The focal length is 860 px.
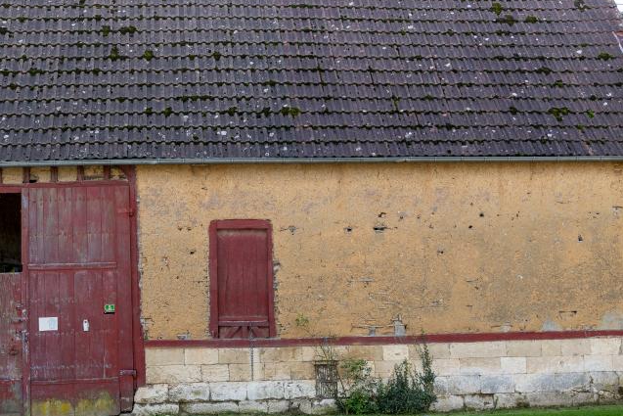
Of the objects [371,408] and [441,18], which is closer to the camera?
[371,408]

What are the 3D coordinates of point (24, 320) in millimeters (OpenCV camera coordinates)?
(-3897, 1529, 11404)

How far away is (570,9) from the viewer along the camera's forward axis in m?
15.0

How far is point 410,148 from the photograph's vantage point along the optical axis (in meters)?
12.1

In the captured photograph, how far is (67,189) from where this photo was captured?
38.2ft

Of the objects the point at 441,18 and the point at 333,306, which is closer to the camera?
the point at 333,306

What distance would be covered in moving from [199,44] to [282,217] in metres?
3.20

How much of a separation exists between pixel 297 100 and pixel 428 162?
2.10m

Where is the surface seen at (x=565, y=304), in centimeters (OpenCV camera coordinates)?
(362, 139, 1254)

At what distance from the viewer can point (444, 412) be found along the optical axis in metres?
12.0

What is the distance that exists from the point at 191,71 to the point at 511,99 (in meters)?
4.81

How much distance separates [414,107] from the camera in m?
12.8

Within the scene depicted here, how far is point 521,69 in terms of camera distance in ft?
44.8

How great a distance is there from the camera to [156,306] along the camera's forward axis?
11678 millimetres

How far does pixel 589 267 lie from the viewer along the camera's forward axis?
41.5 feet

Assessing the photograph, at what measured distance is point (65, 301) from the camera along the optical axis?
1153 cm

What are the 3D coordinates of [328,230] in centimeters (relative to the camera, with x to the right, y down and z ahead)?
(23, 32, 1215)

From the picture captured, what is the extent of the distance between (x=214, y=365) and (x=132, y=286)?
1572mm

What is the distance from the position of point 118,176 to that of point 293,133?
8.25ft

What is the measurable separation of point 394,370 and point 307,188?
2.82m

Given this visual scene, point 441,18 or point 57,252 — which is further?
point 441,18
